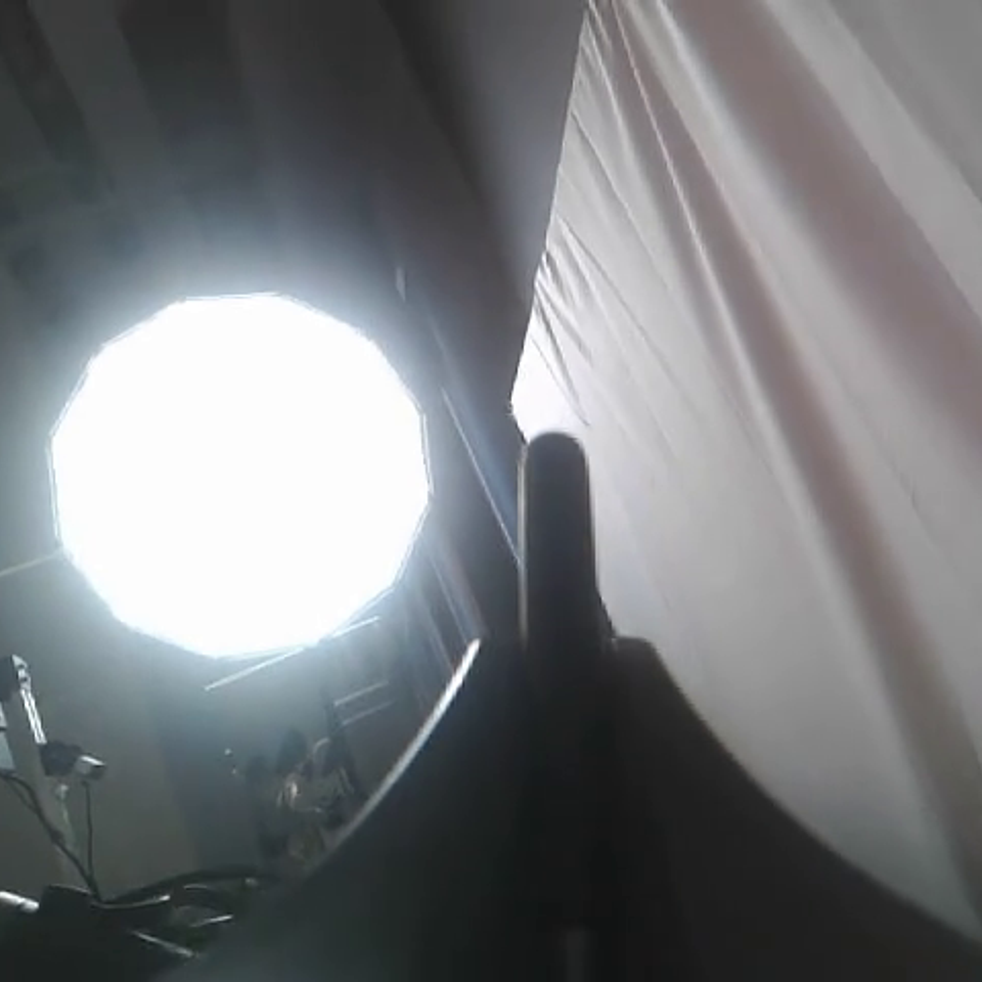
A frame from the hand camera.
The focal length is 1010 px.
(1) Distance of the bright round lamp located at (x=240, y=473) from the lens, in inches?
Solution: 100 in.
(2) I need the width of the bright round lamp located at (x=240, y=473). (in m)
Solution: 0.87 m.
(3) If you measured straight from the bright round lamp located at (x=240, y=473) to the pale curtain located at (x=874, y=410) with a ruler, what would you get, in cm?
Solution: 199 cm.
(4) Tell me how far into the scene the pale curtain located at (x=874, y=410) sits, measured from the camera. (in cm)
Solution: 83 cm.
